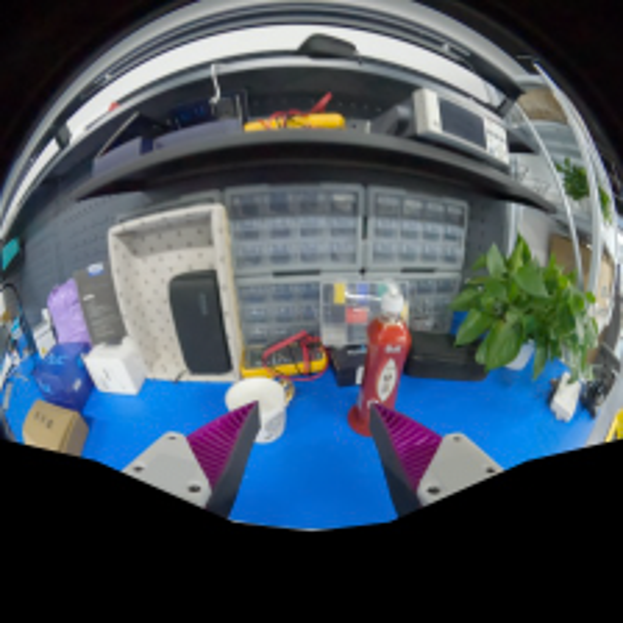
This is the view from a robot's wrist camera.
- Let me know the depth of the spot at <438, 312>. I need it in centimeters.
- About 59.5 cm.
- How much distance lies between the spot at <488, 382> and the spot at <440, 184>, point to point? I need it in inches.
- ~22.9 in
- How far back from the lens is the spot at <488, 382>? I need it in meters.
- 0.436 m, roughly.
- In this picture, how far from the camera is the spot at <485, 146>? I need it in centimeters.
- 24.5 cm, roughly.
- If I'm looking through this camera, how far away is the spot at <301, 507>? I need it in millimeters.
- I'd estimate 239 mm.
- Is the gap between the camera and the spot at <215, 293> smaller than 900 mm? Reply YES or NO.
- YES
